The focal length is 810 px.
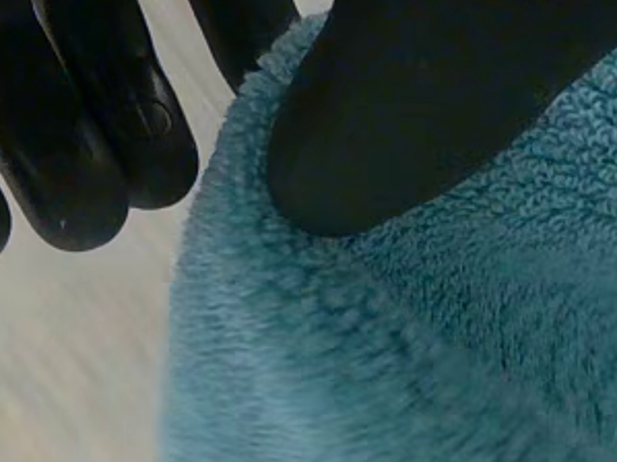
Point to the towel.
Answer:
(481, 456)

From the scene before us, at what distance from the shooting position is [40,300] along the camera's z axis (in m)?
0.58

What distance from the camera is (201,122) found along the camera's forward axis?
2.067 ft

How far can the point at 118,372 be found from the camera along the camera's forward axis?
1.938 ft

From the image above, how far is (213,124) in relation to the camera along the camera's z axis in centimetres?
63.3
